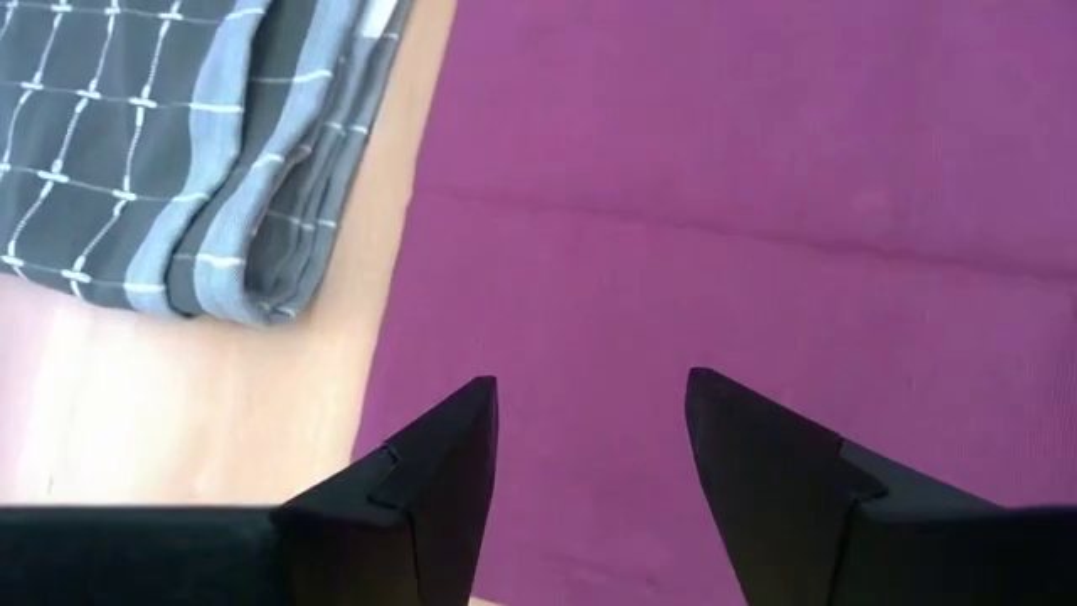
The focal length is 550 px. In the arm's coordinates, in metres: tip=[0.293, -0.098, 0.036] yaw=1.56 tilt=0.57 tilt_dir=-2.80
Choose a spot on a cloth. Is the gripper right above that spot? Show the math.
Cloth: at (588, 396)
Where the gripper would land: (614, 405)
Offset right in the picture ≈ -0.007 m
Offset up in the picture ≈ 0.002 m
Picture right, in the arm's axes = (cos(yaw), sin(yaw)) = (cos(1.56), sin(1.56)) = (0.011, 1.000)
Picture up, in the arm's axes = (-sin(yaw), cos(yaw)) = (-1.000, 0.011)
Move = offset right × picture right + offset up × picture up = -0.007 × (0.011, 1.000) + 0.002 × (-1.000, 0.011) = (-0.002, -0.007) m
Target = tip + move = (0.293, -0.098) + (-0.002, -0.007) = (0.291, -0.105) m
Distance to move = √((-0.002)² + (-0.007)²) = 0.007 m
Lined up (within 0.02 m)? 0.007 < 0.02, so yes
